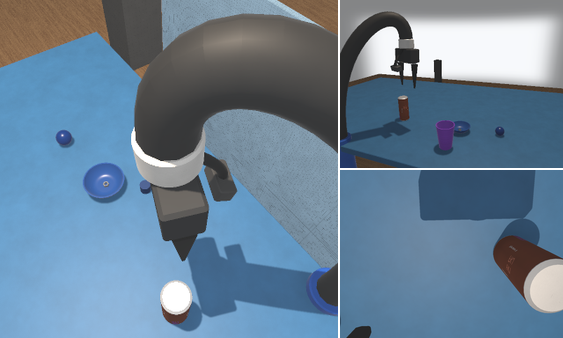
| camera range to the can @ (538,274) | 18 centimeters |
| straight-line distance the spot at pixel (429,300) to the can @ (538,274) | 19 centimeters |
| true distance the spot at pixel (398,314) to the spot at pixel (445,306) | 8 centimeters |
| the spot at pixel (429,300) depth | 33 centimeters |
